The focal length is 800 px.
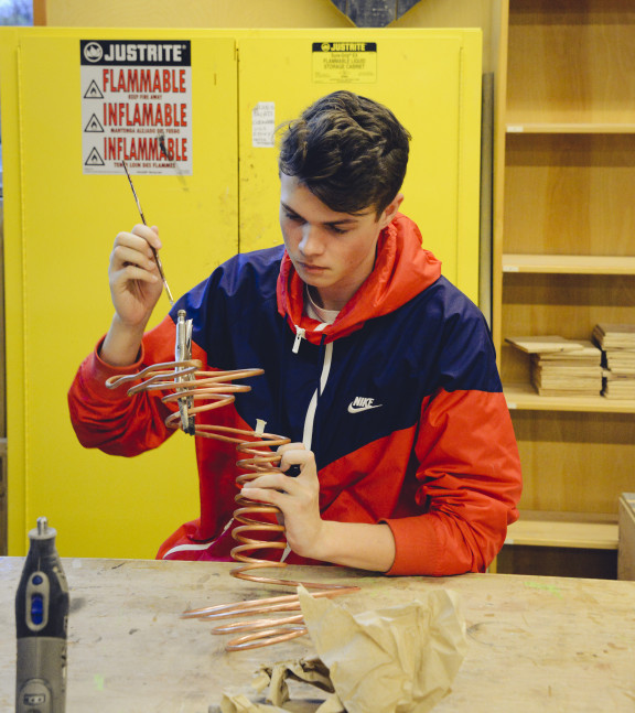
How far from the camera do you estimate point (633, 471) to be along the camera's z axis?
3264mm

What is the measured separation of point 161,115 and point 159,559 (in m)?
1.74

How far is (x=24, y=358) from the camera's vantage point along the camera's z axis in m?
2.84

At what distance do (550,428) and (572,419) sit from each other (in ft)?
0.31

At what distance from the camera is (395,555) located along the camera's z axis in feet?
4.34

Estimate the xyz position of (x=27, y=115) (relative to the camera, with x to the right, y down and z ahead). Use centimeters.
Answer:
(-100, -83, 276)

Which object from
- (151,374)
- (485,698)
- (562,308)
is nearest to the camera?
(485,698)

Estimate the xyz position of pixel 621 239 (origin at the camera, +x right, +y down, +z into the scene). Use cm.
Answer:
(120, -46, 317)

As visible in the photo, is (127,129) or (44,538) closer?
(44,538)

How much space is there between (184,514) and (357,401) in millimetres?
1512

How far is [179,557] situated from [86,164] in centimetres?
165

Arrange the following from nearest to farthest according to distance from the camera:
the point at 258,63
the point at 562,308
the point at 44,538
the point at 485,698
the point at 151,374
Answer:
the point at 44,538 < the point at 485,698 < the point at 151,374 < the point at 258,63 < the point at 562,308

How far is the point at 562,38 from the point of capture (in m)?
3.09

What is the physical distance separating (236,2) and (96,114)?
0.91 meters

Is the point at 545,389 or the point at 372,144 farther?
the point at 545,389

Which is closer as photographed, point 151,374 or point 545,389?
point 151,374

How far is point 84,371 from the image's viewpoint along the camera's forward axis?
145 cm

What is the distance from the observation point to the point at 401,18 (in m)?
3.23

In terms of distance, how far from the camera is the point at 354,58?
2.69 metres

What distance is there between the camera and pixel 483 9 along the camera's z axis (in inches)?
126

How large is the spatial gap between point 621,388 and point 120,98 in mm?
2038

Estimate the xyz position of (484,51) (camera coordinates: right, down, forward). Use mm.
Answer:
(666, -1217, 3188)

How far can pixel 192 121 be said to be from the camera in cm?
274
